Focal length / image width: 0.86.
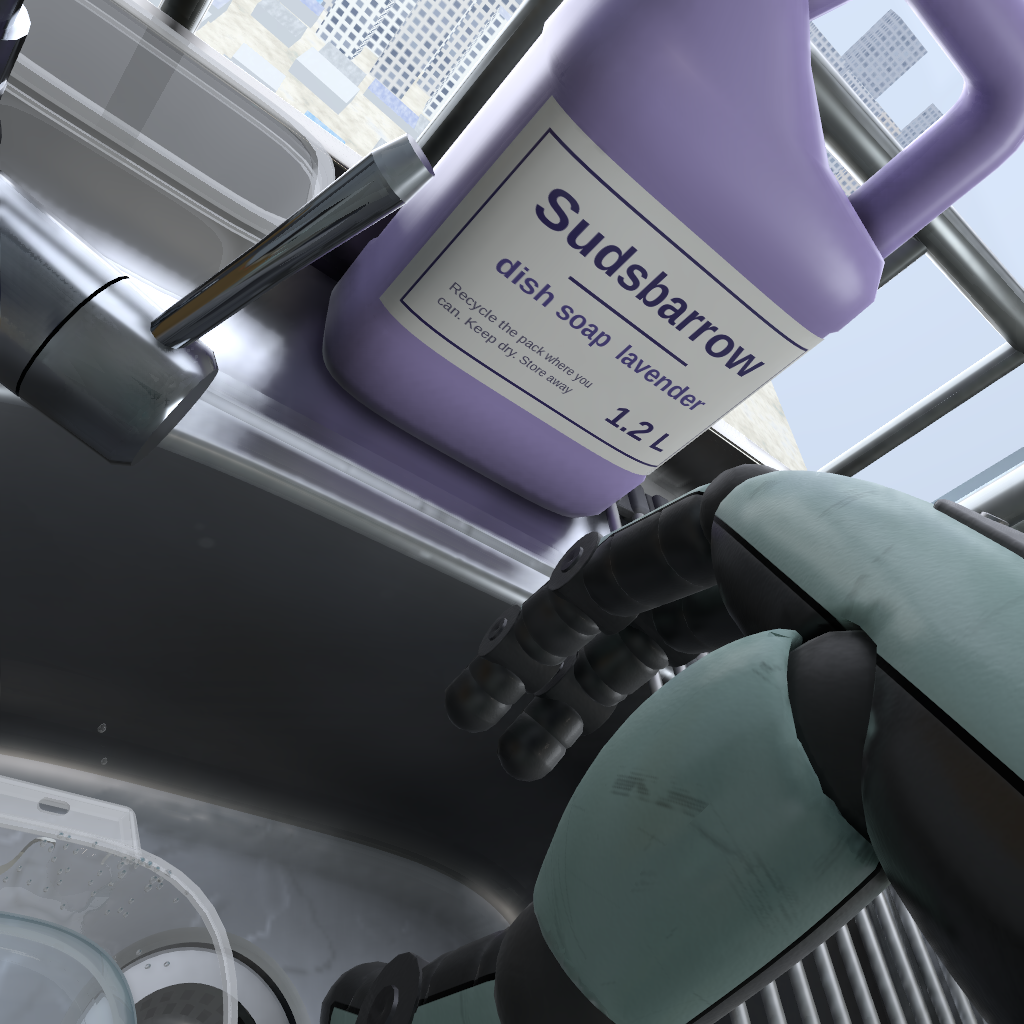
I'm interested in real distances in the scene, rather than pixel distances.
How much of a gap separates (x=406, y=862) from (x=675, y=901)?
0.460m

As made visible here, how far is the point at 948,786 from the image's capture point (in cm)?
6.1

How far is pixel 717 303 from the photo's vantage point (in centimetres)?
33.7

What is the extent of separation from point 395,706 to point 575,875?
34.7 cm

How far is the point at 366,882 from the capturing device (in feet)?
1.574

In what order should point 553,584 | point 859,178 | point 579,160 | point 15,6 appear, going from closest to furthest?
point 553,584
point 15,6
point 579,160
point 859,178

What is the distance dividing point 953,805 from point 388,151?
178 mm

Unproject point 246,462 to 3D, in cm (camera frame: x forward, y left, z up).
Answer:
(31.0, 9.3, 1.7)

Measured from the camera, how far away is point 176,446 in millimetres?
297

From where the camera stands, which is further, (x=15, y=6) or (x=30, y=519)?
(x=30, y=519)

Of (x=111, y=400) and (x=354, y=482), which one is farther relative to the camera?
(x=354, y=482)

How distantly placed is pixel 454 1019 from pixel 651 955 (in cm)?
2.9

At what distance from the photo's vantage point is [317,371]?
368 millimetres

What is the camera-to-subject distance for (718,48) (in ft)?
0.912

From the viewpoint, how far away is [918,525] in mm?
84

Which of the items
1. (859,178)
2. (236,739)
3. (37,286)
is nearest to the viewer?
(37,286)

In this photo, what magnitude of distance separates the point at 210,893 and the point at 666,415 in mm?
309

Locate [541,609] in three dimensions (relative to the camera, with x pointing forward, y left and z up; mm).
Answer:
(155, -5, -17)

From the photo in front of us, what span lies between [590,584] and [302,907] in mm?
376

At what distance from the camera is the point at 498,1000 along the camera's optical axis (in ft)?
0.289

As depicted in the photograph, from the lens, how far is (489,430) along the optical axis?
14.86 inches

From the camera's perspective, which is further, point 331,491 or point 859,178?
point 859,178

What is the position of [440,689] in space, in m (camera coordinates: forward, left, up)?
(0.413, 0.033, -0.083)
